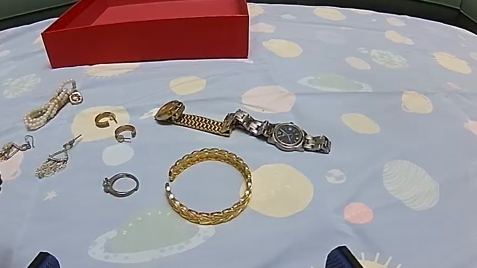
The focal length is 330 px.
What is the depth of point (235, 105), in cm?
27.6
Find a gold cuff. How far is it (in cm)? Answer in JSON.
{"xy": [203, 155], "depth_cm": 23.5}
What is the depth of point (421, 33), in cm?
39.6
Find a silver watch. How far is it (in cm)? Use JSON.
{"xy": [285, 136], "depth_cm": 23.5}
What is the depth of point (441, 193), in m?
0.18
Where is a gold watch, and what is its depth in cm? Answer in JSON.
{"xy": [170, 112], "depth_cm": 25.9}
